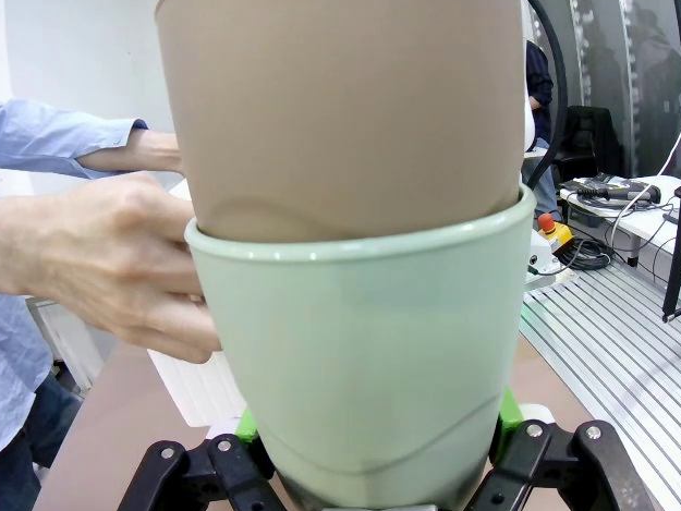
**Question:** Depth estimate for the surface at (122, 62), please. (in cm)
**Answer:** about 250.2 cm

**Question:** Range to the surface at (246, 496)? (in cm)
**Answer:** about 7.4 cm

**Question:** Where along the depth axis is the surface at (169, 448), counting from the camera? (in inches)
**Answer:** about 3.5 in

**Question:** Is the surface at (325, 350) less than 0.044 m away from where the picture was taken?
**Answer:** nope

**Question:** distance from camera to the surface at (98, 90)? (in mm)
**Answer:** about 2167 mm

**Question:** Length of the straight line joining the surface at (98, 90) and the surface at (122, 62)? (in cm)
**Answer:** about 51.9 cm

